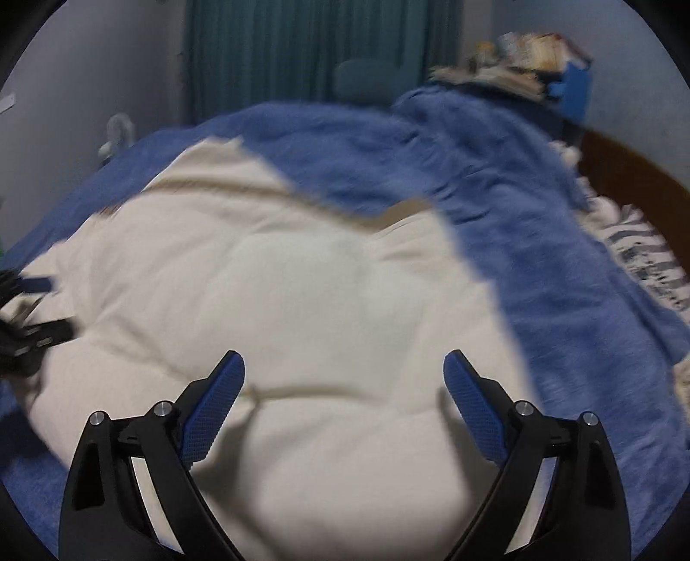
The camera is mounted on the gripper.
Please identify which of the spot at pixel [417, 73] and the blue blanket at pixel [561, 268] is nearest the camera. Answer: the blue blanket at pixel [561, 268]
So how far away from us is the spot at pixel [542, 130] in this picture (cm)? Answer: 81.8 centimetres
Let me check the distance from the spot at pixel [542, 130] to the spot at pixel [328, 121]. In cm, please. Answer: 100.1 centimetres
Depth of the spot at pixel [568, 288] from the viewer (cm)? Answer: 22.3 centimetres
